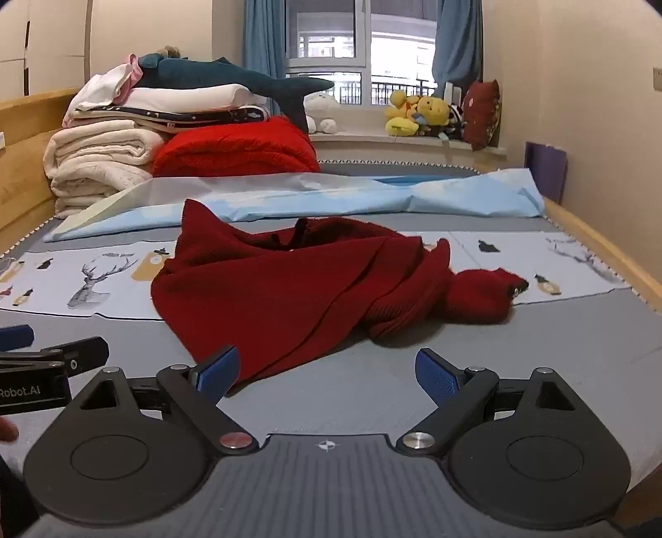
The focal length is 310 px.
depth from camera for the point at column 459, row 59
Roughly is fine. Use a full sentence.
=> From the lens, the point at column 459, row 59 is about 150 cm away.
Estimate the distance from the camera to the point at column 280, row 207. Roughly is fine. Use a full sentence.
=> The camera is separated from the point at column 280, row 207 by 85 cm.
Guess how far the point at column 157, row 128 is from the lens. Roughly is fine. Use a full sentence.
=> Relative to the camera, the point at column 157, row 128 sits at a depth of 91 cm.
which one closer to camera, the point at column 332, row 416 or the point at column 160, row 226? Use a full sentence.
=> Of the point at column 332, row 416 and the point at column 160, row 226, the one in front from the camera's view is the point at column 332, row 416.
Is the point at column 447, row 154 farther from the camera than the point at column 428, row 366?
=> yep
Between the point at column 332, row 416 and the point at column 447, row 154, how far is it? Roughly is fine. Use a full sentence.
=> The point at column 332, row 416 lies at a distance from the point at column 447, row 154 of about 142 cm.
